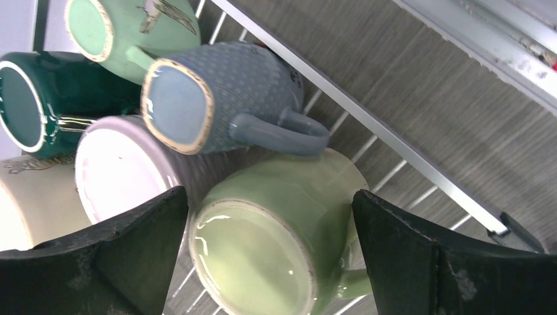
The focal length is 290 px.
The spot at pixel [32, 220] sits 8.2 inches from the camera.
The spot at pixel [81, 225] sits 9.4 inches from the camera.
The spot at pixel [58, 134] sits 8.2 inches from the camera.
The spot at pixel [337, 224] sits 5.4 inches from the camera.
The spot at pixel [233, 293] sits 5.6 inches from the camera.
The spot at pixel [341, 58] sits 8.6 inches from the camera.
